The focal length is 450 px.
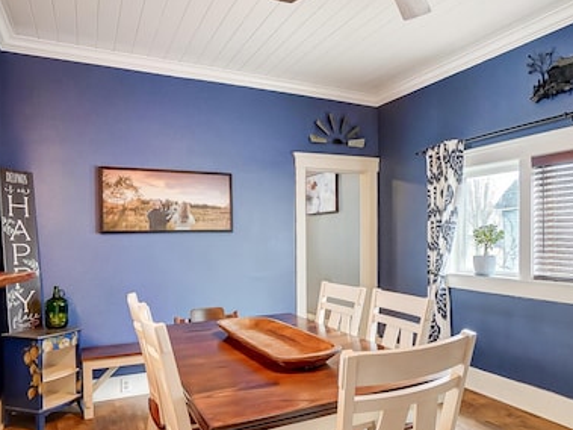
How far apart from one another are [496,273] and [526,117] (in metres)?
1.23

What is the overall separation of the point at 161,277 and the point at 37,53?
1.93 meters

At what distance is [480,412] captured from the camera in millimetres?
2992

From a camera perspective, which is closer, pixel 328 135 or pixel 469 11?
pixel 469 11

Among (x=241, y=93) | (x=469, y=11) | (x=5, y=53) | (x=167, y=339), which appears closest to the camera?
(x=167, y=339)

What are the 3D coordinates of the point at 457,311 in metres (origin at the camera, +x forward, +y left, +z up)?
(3.66, -1.49, -0.83)

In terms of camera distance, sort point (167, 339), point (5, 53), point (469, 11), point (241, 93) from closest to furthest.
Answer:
point (167, 339) < point (469, 11) < point (5, 53) < point (241, 93)

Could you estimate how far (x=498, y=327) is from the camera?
3.28m

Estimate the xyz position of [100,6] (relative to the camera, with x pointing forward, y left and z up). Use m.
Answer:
(3.11, 1.16, 1.32)

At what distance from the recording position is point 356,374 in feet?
3.40

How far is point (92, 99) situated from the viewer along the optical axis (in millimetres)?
3826

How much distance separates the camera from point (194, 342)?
2155 mm

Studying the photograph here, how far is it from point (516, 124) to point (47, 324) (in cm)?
377

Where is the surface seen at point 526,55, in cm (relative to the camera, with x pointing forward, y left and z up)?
(311, -175, 115)

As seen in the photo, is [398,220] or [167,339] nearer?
[167,339]

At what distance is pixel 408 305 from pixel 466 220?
6.77 ft

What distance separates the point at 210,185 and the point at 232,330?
2.15 m

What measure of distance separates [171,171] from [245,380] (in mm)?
2724

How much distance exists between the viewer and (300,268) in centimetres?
436

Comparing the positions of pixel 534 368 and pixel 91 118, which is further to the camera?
pixel 91 118

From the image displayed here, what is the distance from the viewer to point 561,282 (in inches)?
113

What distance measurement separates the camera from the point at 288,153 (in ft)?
14.5

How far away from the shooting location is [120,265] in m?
3.81
